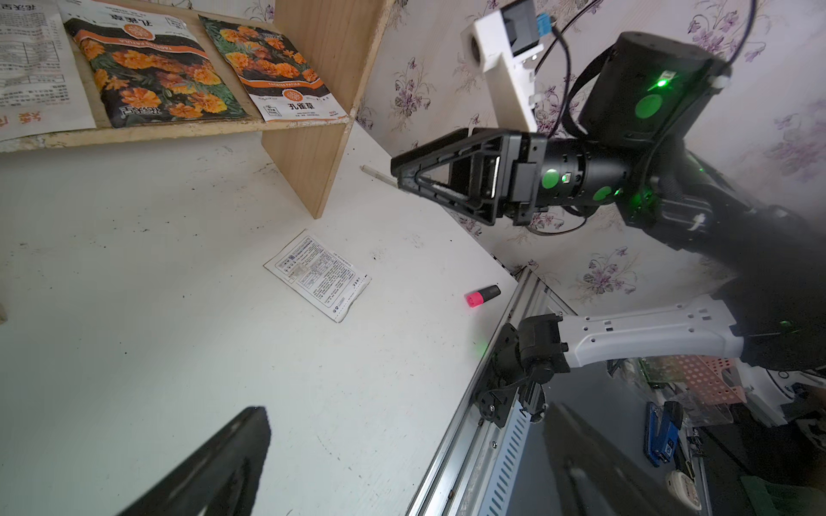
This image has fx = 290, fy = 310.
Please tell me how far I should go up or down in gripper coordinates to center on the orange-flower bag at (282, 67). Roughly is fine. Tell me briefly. You'd move 12 cm up.
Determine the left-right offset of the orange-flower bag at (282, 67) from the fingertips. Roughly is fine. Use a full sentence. The side offset from the fingertips to the orange-flower bag works out to 17 cm left.
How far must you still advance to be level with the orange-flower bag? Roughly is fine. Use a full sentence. The along-axis distance from the fingertips to the orange-flower bag works out to 39 cm.
